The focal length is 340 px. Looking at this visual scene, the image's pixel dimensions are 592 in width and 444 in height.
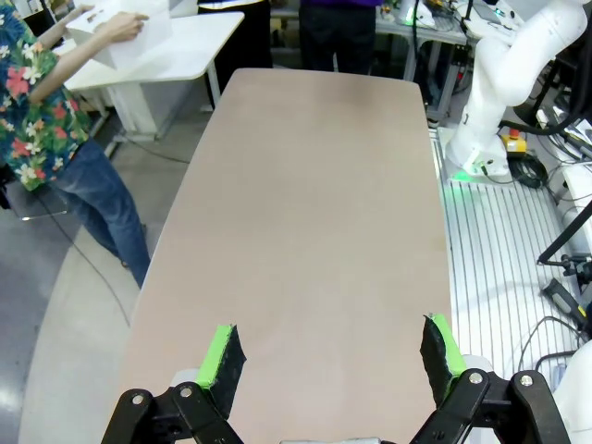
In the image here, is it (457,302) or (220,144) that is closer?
(457,302)

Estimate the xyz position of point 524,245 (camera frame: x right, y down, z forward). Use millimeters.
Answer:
(647, 48, 807)

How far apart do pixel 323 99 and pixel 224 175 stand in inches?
15.05

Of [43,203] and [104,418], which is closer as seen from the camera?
[104,418]

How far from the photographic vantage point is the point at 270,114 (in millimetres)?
886

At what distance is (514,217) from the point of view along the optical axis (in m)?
0.859

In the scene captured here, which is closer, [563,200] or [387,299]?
[387,299]

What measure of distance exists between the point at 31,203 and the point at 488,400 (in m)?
2.722

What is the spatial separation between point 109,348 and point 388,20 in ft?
7.586

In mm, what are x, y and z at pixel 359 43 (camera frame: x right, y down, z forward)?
(267, -811, 1304)

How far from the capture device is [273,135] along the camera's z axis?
0.839 m

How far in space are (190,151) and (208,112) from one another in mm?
412

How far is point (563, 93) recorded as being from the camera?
2.365 m

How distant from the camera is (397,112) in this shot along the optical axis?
35.10 inches

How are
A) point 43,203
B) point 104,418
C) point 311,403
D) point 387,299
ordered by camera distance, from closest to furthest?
point 311,403 → point 387,299 → point 104,418 → point 43,203

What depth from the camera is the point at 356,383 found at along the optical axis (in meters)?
0.516

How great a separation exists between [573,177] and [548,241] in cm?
25.6

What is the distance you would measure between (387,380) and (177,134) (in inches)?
84.16

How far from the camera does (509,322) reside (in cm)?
69.2

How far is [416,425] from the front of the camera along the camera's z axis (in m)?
0.469

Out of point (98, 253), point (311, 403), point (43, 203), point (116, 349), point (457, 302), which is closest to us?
point (311, 403)

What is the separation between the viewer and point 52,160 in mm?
792

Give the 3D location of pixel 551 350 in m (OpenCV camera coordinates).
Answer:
(0.644, 0.308, 0.637)
